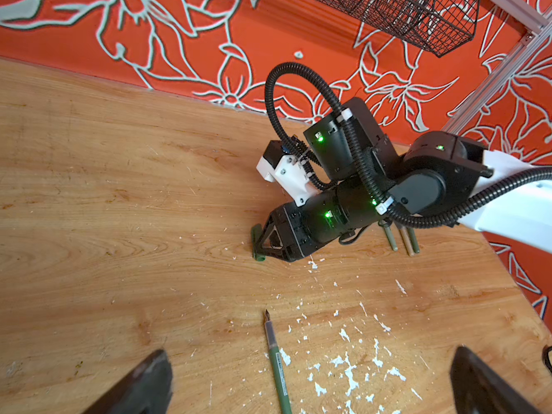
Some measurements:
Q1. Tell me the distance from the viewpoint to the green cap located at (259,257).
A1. From where the picture was taken, the green cap located at (259,257) is about 42.0 cm away.

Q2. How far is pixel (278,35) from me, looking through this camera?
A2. The distance from the camera to pixel (278,35) is 55.6 cm.

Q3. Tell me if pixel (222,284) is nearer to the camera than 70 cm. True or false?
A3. true

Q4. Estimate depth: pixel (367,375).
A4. The range from the camera to pixel (367,375) is 37.2 cm.

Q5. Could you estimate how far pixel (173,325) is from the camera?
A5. The estimated depth of pixel (173,325) from the camera is 33.7 cm.

